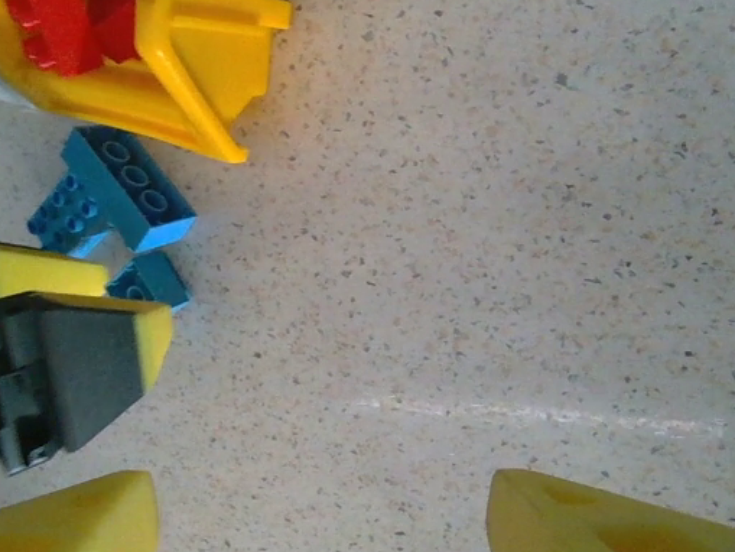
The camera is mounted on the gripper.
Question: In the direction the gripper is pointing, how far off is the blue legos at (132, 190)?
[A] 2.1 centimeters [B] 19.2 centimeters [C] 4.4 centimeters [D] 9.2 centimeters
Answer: B

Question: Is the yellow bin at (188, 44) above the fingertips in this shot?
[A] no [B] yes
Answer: B

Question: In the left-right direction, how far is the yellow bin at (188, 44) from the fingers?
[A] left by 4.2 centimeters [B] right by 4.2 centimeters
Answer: A

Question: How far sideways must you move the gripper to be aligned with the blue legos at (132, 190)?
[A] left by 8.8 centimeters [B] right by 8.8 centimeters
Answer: A

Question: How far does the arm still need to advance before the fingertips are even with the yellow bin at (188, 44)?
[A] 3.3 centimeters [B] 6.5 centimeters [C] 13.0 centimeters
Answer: C

